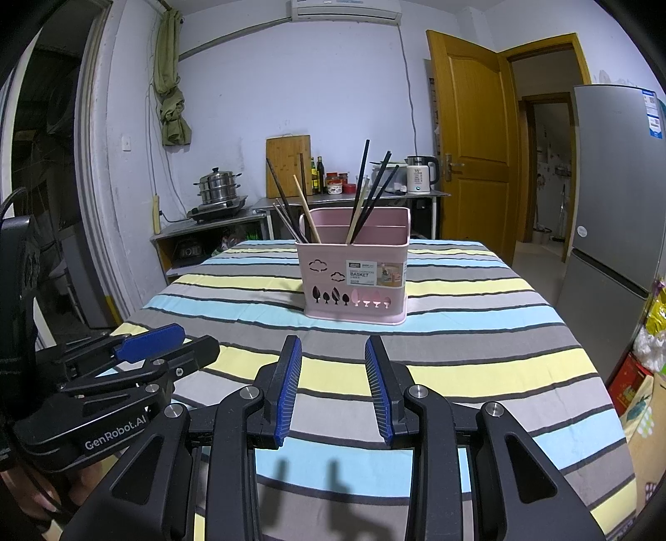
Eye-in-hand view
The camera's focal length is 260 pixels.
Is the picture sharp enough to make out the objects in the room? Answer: Yes, it is mostly sharp and the room is evenly lit.
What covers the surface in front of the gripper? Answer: A striped tablecloth
please estimate depth for the point located at (458, 346)
[feet] Answer: 0.9
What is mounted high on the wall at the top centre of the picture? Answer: A white air conditioner
